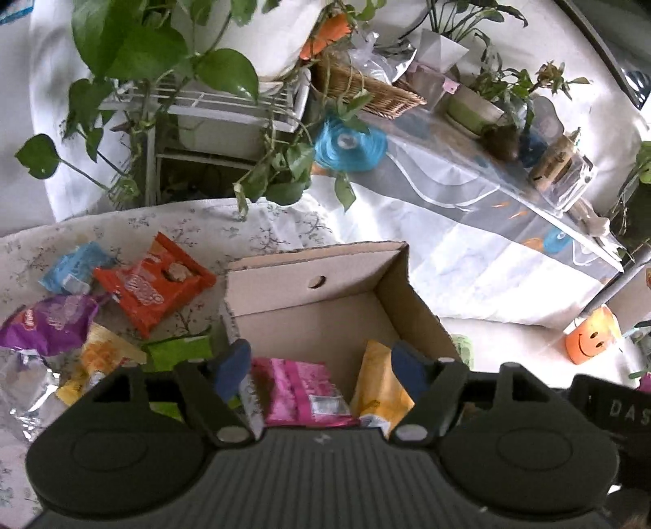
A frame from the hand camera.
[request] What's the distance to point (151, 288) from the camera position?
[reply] 24.7 cm
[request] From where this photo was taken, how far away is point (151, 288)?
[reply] 24.7 cm
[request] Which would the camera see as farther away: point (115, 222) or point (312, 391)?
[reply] Point (115, 222)
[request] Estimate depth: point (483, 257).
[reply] 60.6 cm
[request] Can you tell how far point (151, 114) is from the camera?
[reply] 23.5 cm
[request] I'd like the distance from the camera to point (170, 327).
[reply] 26.1 cm
